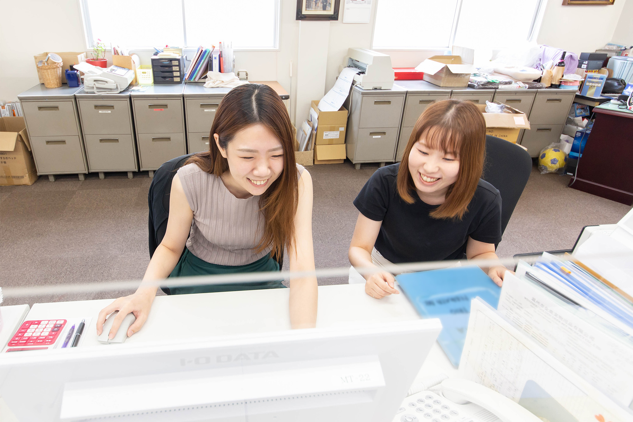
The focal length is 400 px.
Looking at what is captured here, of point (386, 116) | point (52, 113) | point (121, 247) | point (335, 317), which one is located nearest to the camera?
point (335, 317)

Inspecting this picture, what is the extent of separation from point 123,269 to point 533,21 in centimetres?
450

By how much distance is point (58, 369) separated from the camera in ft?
1.32

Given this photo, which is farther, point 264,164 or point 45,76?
point 45,76

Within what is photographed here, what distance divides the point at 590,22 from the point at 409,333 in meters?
5.10

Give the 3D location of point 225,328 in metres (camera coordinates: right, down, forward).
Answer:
(-0.21, 0.27, 0.92)

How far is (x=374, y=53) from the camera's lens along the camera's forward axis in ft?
11.1

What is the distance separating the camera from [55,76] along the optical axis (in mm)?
3043

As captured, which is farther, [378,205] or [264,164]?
[378,205]

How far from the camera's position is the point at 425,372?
2.80 feet

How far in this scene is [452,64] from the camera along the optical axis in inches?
146

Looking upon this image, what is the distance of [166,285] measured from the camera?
116 centimetres

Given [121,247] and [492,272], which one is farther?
[121,247]

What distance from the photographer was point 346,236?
263cm

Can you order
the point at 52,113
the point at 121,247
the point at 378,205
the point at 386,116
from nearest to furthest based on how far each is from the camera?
the point at 378,205
the point at 121,247
the point at 52,113
the point at 386,116

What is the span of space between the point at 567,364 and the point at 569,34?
185 inches

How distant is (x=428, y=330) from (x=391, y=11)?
395 centimetres

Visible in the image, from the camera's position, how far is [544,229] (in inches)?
112

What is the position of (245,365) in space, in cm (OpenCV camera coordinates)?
(-8, 17, 44)

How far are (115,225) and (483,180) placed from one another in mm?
2284

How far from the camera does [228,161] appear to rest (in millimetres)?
1053

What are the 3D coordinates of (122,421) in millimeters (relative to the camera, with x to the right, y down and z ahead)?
(-209, 227, 430)

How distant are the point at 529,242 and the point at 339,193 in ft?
4.62
